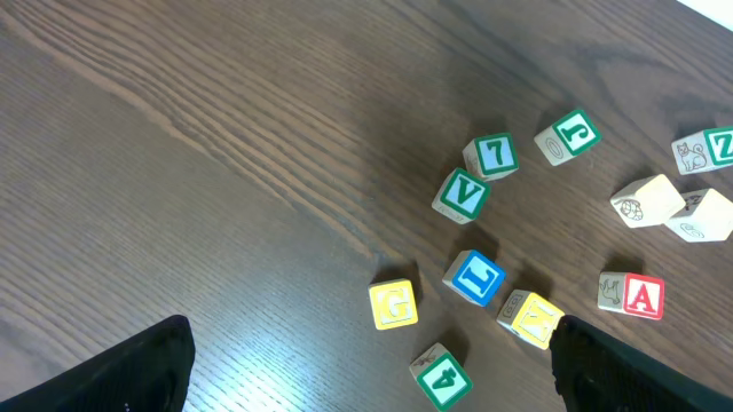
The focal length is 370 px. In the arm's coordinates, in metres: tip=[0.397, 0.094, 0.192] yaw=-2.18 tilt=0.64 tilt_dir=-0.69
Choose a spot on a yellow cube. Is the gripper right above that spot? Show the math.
Yellow cube: pixel (391, 293)
Where the gripper would land: (352, 294)
Gap right in the image ~ 0.027 m
Gap up in the image ~ 0.003 m
Image right, in the arm's axes = (cos(yaw), sin(yaw)) = (cos(-2.18), sin(-2.18)) = (-0.572, -0.820)
Image up, in the arm's axes = (-sin(yaw), cos(yaw)) = (0.820, -0.572)
Move = gap right * image right + gap up * image up = 0.027 * (-0.572, -0.820) + 0.003 * (0.820, -0.572) = (-0.013, -0.024) m
Target = tip + move = (0.397, 0.094) + (-0.013, -0.024) = (0.384, 0.070) m
Distance to move = sqrt((-0.013)**2 + (-0.024)**2) = 0.027 m
Lined up (within 0.02 m)? 0.027 >= 0.02, so no
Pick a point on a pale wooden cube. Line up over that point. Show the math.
Pale wooden cube: pixel (701, 223)
Where the gripper would land: (352, 294)
Gap right in the image ~ 0.264 m
Gap up in the image ~ 0.056 m
Image right, in the arm's axes = (cos(yaw), sin(yaw)) = (cos(-2.18), sin(-2.18)) = (-0.572, -0.820)
Image up, in the arm's axes = (-sin(yaw), cos(yaw)) = (0.820, -0.572)
Move = gap right * image right + gap up * image up = 0.264 * (-0.572, -0.820) + 0.056 * (0.820, -0.572) = (-0.105, -0.249) m
Target = tip + move = (0.397, 0.094) + (-0.105, -0.249) = (0.292, -0.155) m
Distance to move = sqrt((-0.105)**2 + (-0.249)**2) = 0.270 m
Lined up to begin with (within 0.02 m)? 0.270 >= 0.02, so no
